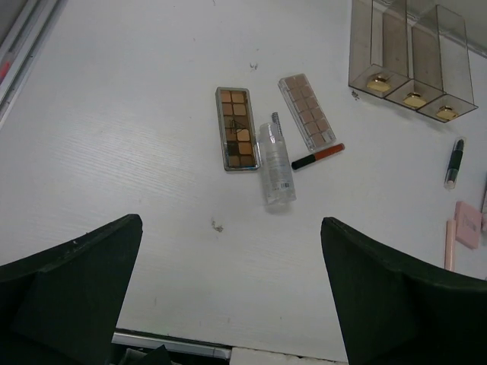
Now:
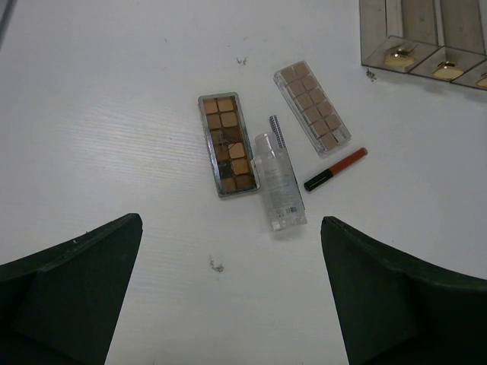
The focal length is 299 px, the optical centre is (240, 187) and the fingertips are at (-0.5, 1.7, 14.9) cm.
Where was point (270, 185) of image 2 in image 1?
[269, 164]
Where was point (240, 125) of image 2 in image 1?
[248, 115]
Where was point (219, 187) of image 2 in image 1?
[226, 161]
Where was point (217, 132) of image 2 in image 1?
[228, 118]
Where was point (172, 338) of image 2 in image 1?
[173, 282]
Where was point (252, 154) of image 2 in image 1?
[255, 140]
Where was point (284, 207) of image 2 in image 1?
[279, 182]
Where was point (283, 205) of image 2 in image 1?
[279, 180]
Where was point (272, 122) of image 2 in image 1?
[274, 117]
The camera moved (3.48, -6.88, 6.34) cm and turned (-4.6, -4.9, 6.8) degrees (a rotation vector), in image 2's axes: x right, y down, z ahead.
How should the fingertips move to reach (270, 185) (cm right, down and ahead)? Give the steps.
Match in image 1: (269, 164)
Lens distortion: small
With the camera's turn undone = (269, 164) rotated by (4.6, 4.9, -6.8) degrees = (291, 134)
Disparity in y = 134 - 185 = -51 px
Pixels from centre = 134 - 187 = -53 px
Depth = (focal length * move down - pixels from centre * move ahead) / disparity = (299 * (-6.88) - (-53) * 6.34) / (-51) = (-2057.12 - (-336.02)) / (-51) = -1721.1 / (-51) = 33.7 cm
Right of the camera = (x - centre x) * depth / focal length = (270 - 240) * 33.7 / 299 = 3.4 cm
Down from the camera = (y - centre y) * depth / focal length = (185 - 187) * 33.7 / 299 = -0.2 cm
From the fingertips = (right, down, depth) - fingertips = (3.4, -0.2, 33.7) - (-0.5, 1.7, 14.9) = (3.9, -1.9, 18.8) cm
Would closing now pinch that exact spot? no
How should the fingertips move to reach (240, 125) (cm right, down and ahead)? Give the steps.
Match in image 1: (248, 115)
Lens distortion: small
With the camera's turn undone = (248, 115) rotated by (4.6, 4.9, -6.8) degrees = (264, 87)
Disparity in y = 87 - 125 = -38 px
Pixels from centre = 87 - 187 = -100 px
Depth = (focal length * move down - pixels from centre * move ahead) / disparity = (299 * (-6.88) - (-100) * 6.34) / (-38) = (-2057.12 - (-634)) / (-38) = -1423.12 / (-38) = 37.5 cm
Right of the camera = (x - centre x) * depth / focal length = (240 - 240) * 37.5 / 299 = 0.0 cm
Down from the camera = (y - centre y) * depth / focal length = (125 - 187) * 37.5 / 299 = -7.8 cm
From the fingertips = (right, down, depth) - fingertips = (0.0, -7.8, 37.5) - (-0.5, 1.7, 14.9) = (0.5, -9.5, 22.6) cm
Would closing now pinch that exact spot? no
